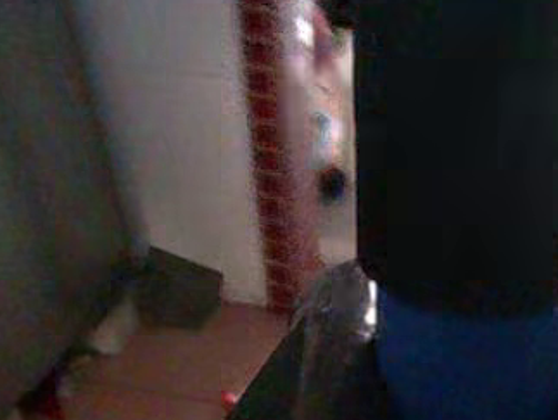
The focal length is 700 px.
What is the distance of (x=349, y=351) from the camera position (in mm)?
70

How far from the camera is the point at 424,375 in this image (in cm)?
6.4

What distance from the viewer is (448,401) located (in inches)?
2.54

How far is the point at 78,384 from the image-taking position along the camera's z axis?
1.317m

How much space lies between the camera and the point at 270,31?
1171 millimetres

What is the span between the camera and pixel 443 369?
0.063 m

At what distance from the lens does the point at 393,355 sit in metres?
0.066
